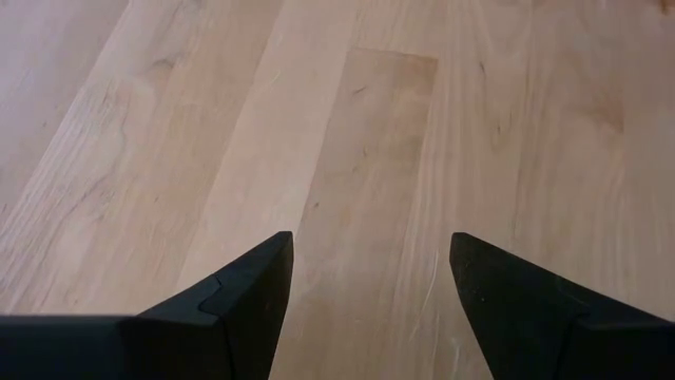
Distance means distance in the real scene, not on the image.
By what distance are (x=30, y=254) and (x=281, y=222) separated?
120 millimetres

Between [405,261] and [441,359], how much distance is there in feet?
0.135

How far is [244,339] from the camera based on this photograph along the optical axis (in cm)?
6.7

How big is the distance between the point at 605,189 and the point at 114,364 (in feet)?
0.622

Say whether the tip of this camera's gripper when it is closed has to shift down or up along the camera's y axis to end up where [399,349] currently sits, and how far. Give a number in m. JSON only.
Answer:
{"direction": "down", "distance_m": 0.045}

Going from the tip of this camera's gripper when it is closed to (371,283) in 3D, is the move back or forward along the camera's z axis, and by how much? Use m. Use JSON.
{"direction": "forward", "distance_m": 0.038}

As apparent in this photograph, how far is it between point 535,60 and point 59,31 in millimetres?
275

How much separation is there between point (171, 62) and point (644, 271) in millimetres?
253

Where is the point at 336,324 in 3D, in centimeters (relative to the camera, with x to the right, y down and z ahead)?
(-0.1, 5.5, 14.3)

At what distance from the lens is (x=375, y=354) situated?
13.8cm

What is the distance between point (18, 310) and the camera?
15.1 cm

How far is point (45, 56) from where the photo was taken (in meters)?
0.198

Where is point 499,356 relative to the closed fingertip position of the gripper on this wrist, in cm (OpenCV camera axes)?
(2.8, 2.0, -2.9)

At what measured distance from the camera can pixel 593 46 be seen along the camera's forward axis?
0.592 ft

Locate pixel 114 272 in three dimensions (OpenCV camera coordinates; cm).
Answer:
(-10.3, 3.6, 15.4)

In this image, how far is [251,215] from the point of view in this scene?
16.0cm

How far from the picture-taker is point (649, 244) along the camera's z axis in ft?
0.480

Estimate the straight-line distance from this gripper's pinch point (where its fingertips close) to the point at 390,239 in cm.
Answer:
4.5

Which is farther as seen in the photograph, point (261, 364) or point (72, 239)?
point (72, 239)

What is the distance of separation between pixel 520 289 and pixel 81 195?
193 mm

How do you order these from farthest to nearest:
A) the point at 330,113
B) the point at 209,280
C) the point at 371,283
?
1. the point at 330,113
2. the point at 371,283
3. the point at 209,280

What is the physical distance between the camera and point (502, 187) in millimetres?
158

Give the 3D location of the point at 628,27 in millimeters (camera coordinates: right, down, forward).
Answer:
(156, -89, 183)

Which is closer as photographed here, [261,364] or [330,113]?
[261,364]

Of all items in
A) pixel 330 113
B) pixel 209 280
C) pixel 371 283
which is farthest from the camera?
pixel 330 113

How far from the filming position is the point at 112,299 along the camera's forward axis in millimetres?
150

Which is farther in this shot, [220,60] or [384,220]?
[220,60]
